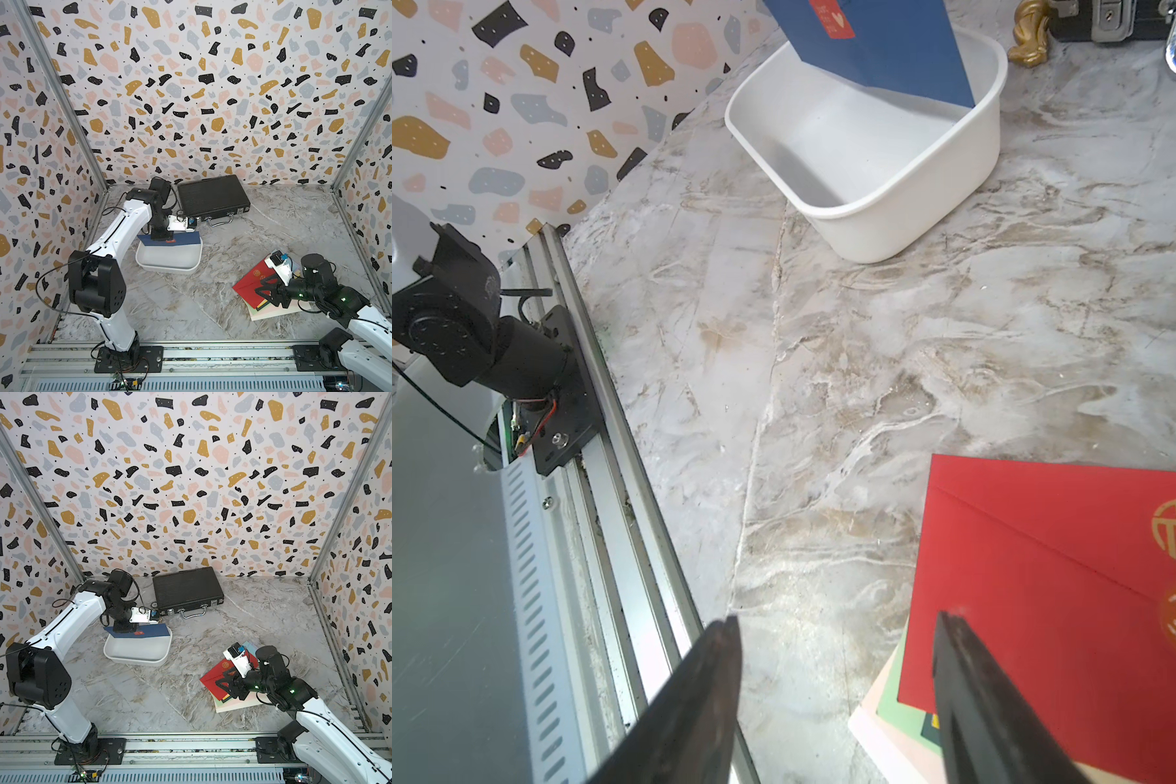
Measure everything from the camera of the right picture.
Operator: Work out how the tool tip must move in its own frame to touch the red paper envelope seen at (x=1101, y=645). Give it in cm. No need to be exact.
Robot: 11 cm right, 8 cm down, 5 cm forward
